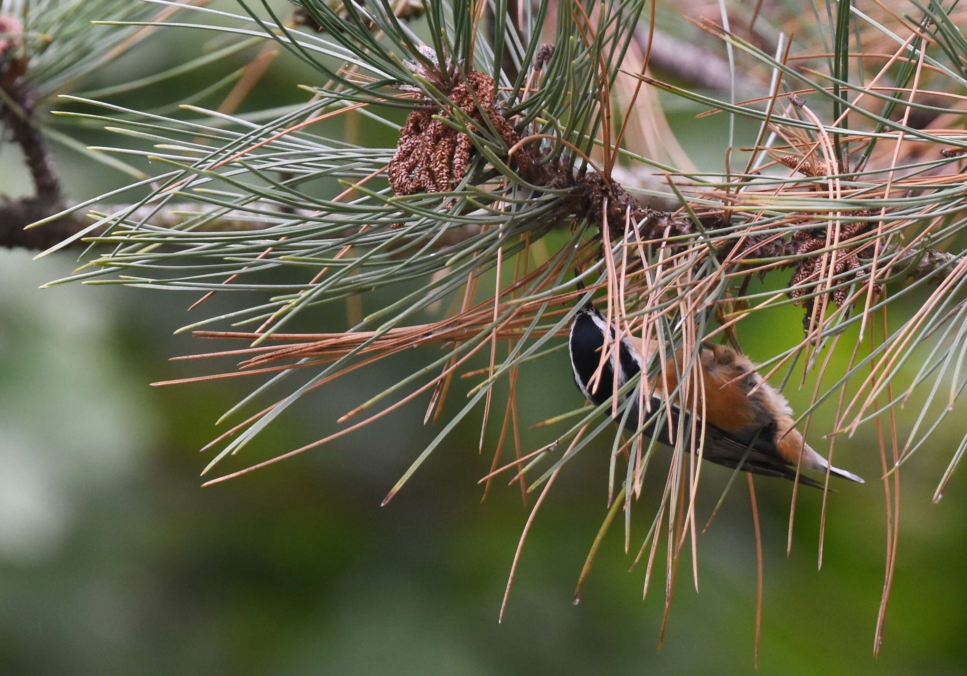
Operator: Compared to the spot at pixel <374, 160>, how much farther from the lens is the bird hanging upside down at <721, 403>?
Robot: about 10.7 centimetres
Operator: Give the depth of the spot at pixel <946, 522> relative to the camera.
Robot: about 52.5 centimetres
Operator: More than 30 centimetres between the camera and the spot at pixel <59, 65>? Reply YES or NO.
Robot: YES
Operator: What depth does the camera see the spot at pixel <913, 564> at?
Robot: about 53.5 centimetres
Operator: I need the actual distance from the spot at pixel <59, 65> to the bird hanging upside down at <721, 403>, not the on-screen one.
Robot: about 24.0 centimetres
